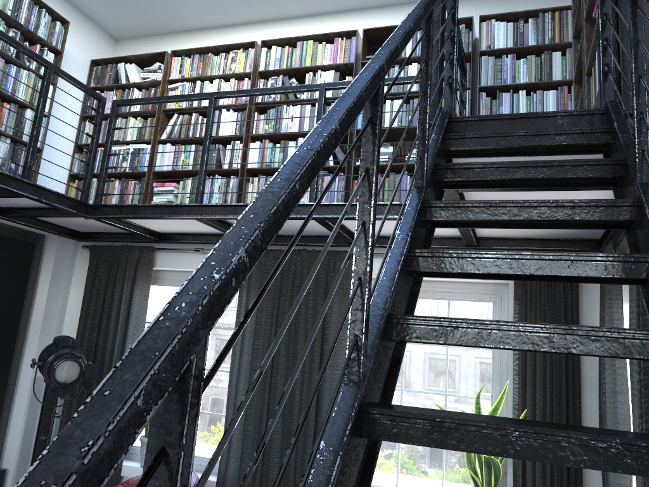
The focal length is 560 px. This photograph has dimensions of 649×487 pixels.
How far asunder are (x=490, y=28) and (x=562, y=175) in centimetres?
284

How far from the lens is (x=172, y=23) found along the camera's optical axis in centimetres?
534

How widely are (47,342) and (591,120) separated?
4.69 meters

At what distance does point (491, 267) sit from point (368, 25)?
391 cm

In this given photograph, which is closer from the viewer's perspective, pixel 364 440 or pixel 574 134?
pixel 364 440

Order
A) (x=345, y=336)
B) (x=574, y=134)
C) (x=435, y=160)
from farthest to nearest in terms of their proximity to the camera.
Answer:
(x=345, y=336)
(x=574, y=134)
(x=435, y=160)

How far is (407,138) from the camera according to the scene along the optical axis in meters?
4.36

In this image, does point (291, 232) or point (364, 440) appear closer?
point (364, 440)

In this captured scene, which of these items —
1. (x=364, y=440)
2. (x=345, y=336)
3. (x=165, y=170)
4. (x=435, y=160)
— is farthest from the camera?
(x=165, y=170)

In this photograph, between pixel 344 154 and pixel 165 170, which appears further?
pixel 165 170

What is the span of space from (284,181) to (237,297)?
165 inches

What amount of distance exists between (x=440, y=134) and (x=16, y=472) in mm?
4635

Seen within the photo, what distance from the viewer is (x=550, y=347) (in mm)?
1074

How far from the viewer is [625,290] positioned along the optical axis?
3380 mm

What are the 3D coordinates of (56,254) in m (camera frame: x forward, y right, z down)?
(5.01, -2.39, 0.30)

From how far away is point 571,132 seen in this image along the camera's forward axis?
1863mm

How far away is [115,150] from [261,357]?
2.29m

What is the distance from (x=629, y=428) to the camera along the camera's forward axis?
9.70 ft

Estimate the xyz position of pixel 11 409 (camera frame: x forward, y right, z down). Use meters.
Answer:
(4.74, -2.64, 1.59)

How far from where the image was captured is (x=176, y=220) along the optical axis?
431 centimetres

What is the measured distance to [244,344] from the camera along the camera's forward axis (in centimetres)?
433

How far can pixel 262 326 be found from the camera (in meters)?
4.34

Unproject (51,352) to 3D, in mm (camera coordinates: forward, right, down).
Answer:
(4067, -1976, 955)
